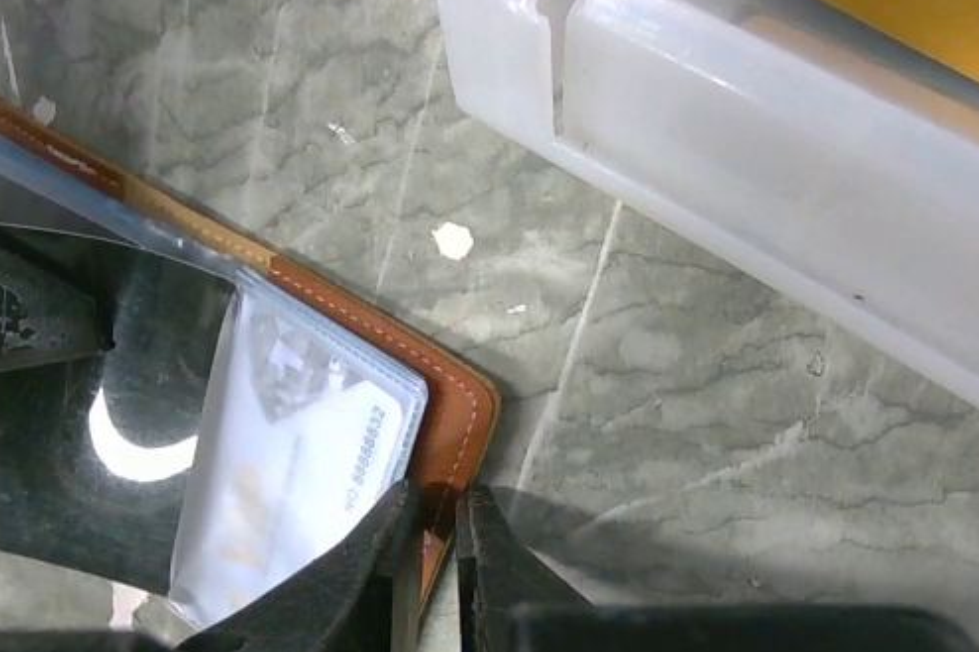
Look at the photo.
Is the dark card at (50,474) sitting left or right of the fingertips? left
